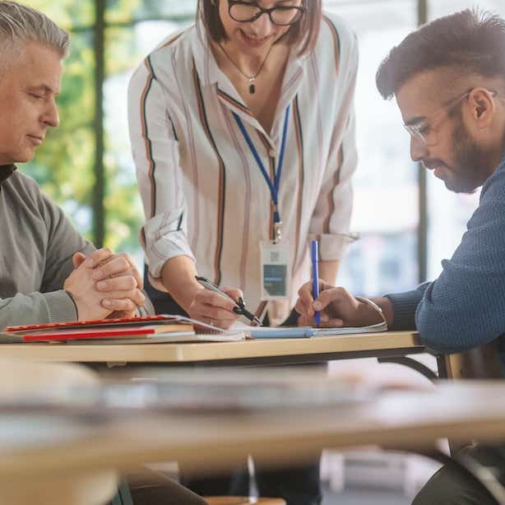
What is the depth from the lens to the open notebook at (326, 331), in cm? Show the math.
Opposite edges: (247, 334), (387, 329)
Real span parallel to the image plane ≈ 25.1 cm
Apparent span = sqrt((387 - 247)^2 + (334 - 329)^2) = 140 px
Focal length ≈ 1320 px
Depth = focal length * real span / apparent span = 1320 * 25.1 / 140 = 236.7 cm
